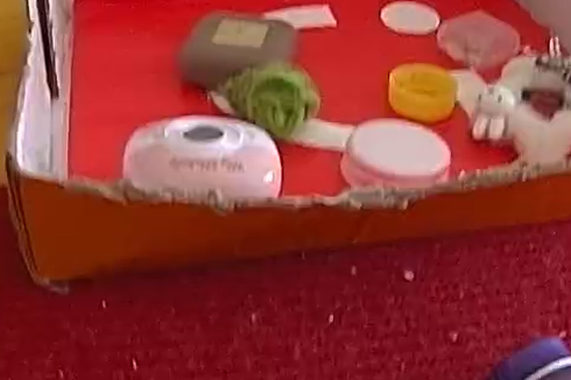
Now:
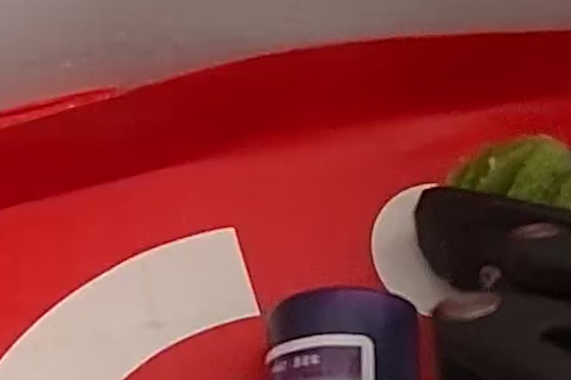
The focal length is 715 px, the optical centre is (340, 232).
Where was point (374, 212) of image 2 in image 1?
[384, 8]
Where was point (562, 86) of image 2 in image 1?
out of view
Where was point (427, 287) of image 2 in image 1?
[402, 24]
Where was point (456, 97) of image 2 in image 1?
out of view
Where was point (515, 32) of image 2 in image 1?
out of view
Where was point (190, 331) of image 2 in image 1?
[310, 24]
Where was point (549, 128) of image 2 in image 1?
out of view
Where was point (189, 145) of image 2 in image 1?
out of view
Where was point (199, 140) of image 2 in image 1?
out of view
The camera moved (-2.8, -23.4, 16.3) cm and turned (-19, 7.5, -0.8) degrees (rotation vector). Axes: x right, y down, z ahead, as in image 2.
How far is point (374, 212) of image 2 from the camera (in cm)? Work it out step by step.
In image 1: (384, 8)
Lens distortion: too large to triangulate
Depth by eye ≈ 15.3 cm
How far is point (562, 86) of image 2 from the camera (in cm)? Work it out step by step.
In image 1: out of view, so can't triangulate
Depth by eye ≈ 17.2 cm
